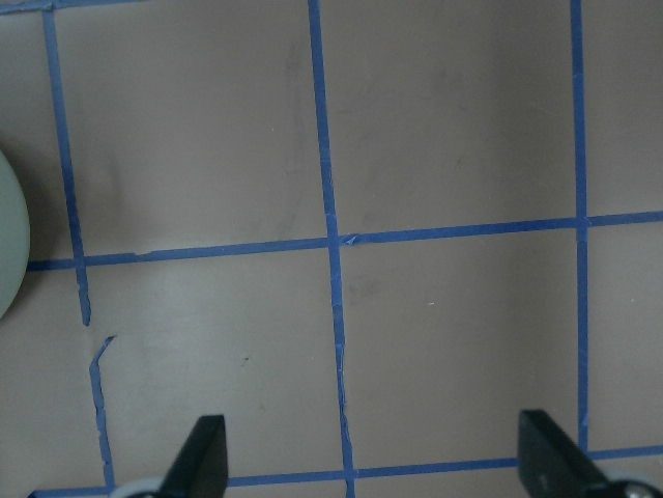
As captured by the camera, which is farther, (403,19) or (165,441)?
(165,441)

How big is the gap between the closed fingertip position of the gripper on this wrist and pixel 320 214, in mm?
303

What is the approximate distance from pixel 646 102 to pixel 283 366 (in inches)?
16.35

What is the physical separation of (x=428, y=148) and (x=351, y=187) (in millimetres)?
78

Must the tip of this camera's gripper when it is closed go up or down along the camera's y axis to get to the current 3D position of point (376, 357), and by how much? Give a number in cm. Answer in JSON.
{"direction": "down", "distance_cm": 4.6}

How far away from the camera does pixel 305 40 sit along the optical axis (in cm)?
42.8

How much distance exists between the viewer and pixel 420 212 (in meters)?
0.448

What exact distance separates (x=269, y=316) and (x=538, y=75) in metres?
0.330

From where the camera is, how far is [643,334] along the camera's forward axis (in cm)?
46.3

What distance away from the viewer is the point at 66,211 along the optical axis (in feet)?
1.471

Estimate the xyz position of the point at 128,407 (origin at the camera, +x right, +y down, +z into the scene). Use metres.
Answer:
(-0.201, 0.154, 0.474)

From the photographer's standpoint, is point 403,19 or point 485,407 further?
point 485,407

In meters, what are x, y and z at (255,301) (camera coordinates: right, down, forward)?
(-0.074, 0.048, 0.459)

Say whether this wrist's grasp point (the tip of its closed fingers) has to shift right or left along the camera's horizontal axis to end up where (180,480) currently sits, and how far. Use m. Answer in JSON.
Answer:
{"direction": "left", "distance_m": 0.047}

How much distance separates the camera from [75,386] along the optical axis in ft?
1.546

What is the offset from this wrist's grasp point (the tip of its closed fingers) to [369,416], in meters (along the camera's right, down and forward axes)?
(0.024, 0.106, 0.314)

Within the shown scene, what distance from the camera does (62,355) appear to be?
467 mm

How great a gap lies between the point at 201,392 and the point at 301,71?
319 mm

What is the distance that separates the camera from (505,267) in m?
0.454

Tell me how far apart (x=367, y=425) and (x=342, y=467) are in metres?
0.050

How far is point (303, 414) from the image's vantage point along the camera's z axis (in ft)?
1.556

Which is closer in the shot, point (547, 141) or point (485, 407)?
point (547, 141)

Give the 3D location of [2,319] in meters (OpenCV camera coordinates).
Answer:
(-0.318, 0.066, 0.462)

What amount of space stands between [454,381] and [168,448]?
11.47 inches

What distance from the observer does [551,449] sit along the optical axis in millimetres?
123
